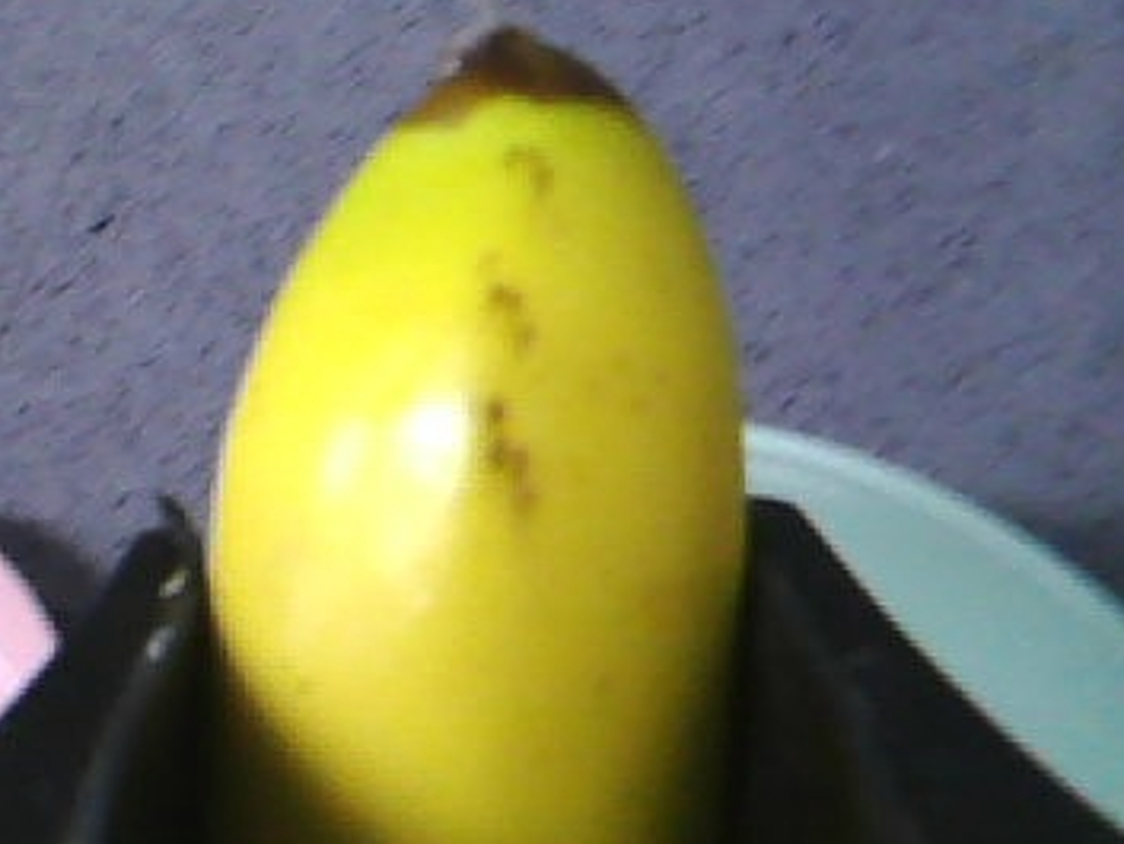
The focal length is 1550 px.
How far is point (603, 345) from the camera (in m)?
0.089
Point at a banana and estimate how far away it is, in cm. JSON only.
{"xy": [482, 533], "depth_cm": 8.6}
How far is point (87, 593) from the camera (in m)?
0.370
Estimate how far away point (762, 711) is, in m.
0.083
